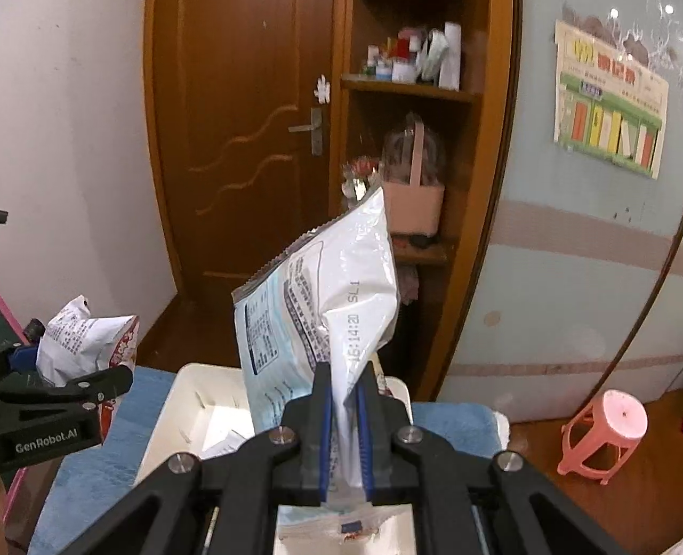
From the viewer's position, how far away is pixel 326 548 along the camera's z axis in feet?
0.908

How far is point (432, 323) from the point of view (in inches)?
35.08

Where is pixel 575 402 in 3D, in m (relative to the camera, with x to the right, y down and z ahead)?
(0.981, 0.516, 1.032)

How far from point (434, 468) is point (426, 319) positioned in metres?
0.938

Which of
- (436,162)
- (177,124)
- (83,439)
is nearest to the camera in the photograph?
(83,439)

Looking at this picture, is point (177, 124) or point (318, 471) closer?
point (318, 471)

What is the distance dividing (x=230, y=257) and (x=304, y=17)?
3.746ft

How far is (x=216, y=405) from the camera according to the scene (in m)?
0.445

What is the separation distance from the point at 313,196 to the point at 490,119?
0.904 meters

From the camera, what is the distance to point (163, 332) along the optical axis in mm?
1462

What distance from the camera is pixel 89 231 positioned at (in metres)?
0.939

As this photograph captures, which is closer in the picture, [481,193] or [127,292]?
[481,193]

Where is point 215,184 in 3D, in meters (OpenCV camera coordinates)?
(-0.563, -0.418, 1.338)

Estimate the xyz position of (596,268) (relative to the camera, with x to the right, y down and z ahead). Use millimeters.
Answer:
(713, -30, 709)

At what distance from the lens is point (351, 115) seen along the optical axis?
3.692 feet

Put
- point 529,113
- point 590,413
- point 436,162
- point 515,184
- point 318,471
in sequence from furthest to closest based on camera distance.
point 590,413, point 436,162, point 515,184, point 529,113, point 318,471

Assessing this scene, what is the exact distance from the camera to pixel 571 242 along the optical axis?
68.1cm

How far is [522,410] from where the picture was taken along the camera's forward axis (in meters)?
1.057

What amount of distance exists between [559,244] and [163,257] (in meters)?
1.668

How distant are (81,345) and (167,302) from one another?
161.7 cm

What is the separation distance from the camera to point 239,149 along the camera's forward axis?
1.250 metres

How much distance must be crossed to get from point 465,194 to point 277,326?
24.58 inches

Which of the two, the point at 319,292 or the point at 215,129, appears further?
the point at 215,129
